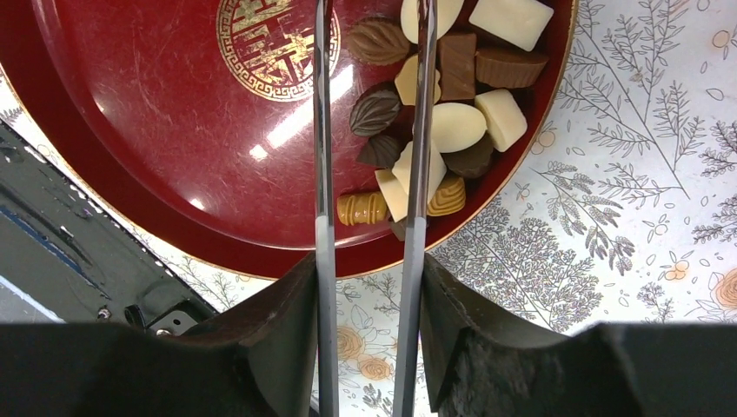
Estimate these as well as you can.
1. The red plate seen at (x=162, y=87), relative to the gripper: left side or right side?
The red plate seen at (x=162, y=87)? left.
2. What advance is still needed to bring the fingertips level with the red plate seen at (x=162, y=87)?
I'd say 12.2 centimeters.
